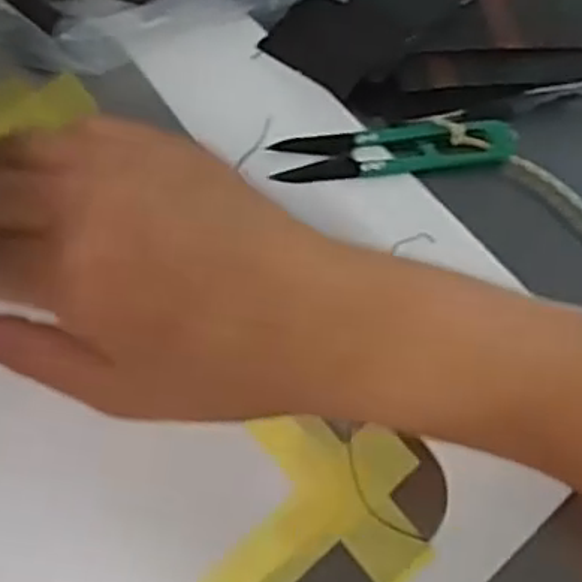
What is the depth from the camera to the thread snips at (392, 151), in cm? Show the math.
Edge pixels: (271, 174), (516, 141)
Physical size across the line of sight: about 10.8 cm
Size in pixels = sqrt((516 - 271)^2 + (174 - 141)^2) = 247 px
Focal length: about 840 px
Depth = focal length * physical size / size in pixels = 840 * 10.8 / 247 = 36.7 cm
